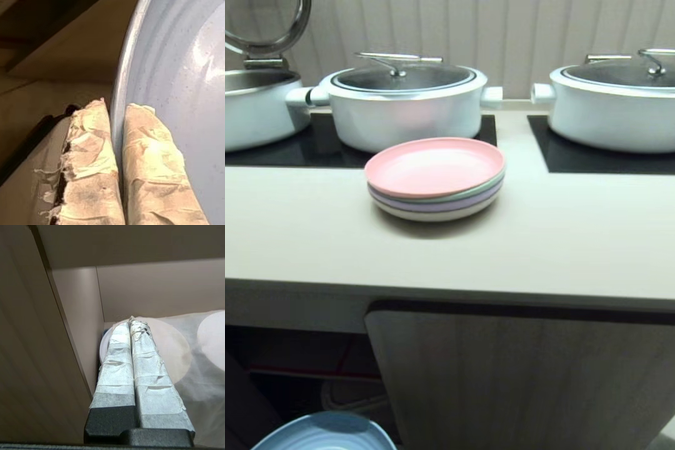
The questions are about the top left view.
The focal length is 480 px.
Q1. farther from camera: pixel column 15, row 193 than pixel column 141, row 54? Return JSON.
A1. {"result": true}

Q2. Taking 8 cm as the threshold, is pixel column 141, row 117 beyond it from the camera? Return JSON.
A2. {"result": true}

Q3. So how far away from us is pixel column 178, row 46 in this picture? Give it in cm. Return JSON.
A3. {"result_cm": 15.3}

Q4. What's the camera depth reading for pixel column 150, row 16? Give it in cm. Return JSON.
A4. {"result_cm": 14.1}

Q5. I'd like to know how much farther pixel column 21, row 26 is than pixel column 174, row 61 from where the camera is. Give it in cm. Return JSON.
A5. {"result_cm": 64.8}

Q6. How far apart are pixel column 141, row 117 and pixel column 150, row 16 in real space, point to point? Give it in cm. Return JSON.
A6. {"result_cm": 3.6}

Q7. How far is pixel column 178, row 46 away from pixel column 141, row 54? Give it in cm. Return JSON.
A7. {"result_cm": 1.8}

